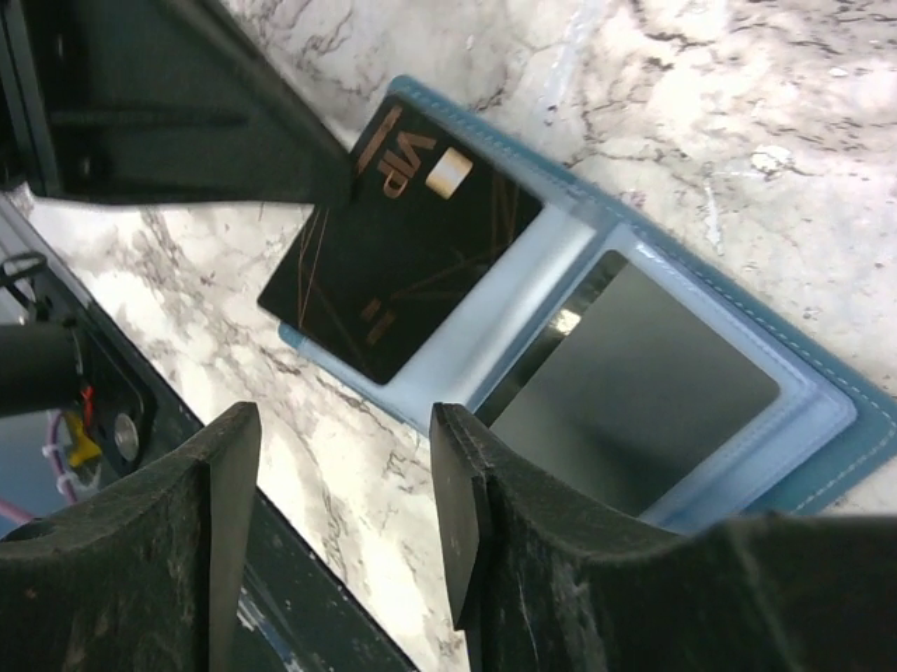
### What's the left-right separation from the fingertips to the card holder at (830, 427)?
Right: 109 mm

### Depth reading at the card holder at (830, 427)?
135 mm

